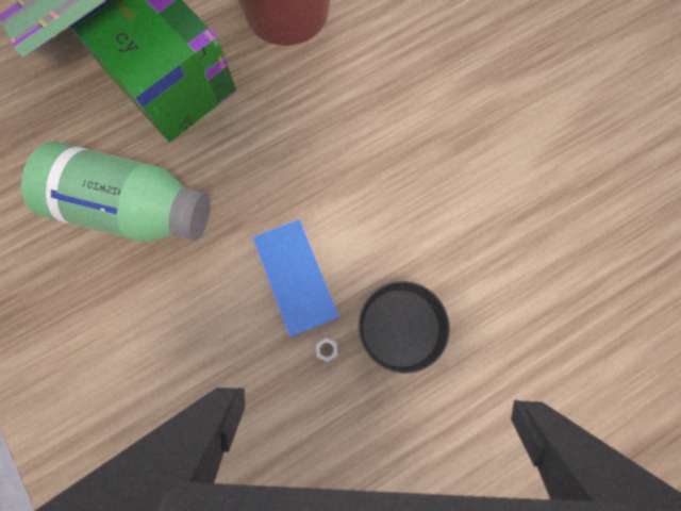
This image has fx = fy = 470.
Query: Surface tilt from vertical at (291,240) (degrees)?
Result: Approximately 90 degrees
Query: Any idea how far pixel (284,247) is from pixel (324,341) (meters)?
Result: Approximately 0.065 metres
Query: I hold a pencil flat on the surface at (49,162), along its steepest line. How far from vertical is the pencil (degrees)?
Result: Approximately 79 degrees
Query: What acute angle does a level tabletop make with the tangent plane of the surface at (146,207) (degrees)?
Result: Approximately 34 degrees
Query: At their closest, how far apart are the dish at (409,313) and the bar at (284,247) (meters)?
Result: Approximately 0.014 metres
